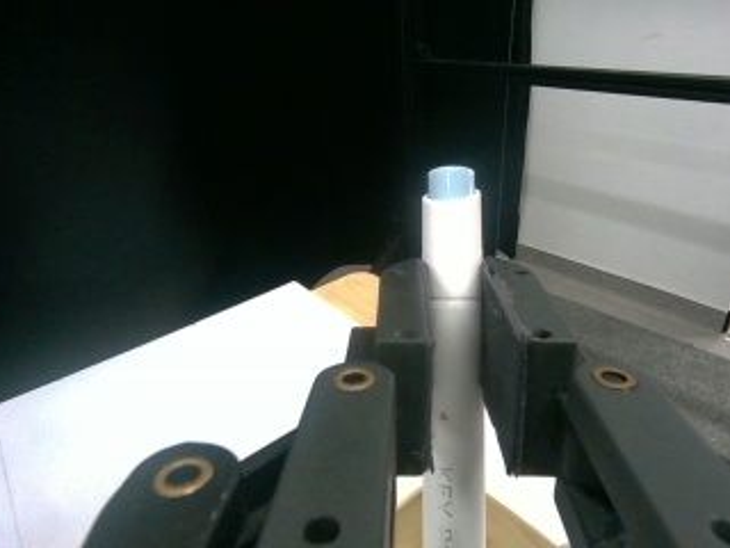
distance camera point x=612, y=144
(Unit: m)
Point x=612, y=144 has a depth from the camera of 1.44 m.

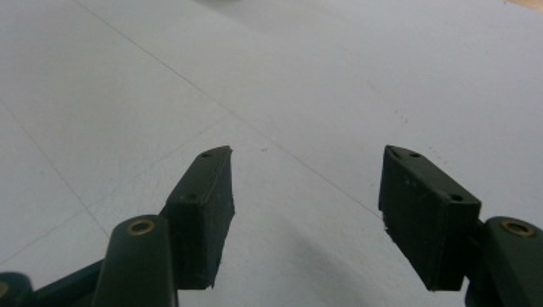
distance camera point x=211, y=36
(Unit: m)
Point x=211, y=36 has a depth from the camera of 0.25 m.

